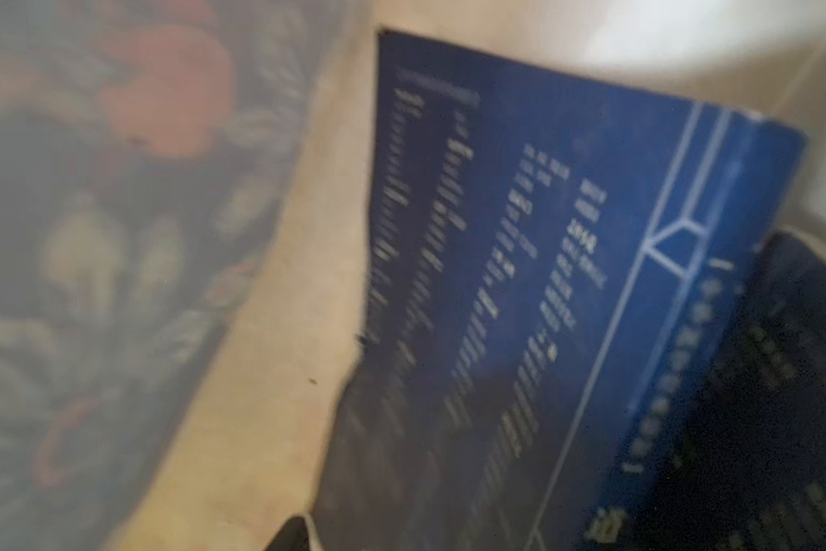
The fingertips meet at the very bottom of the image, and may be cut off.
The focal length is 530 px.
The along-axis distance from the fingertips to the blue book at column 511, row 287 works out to 1 inch.
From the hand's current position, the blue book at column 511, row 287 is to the right.
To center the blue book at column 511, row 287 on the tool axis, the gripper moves 1.1 cm to the right and 3.5 cm up.
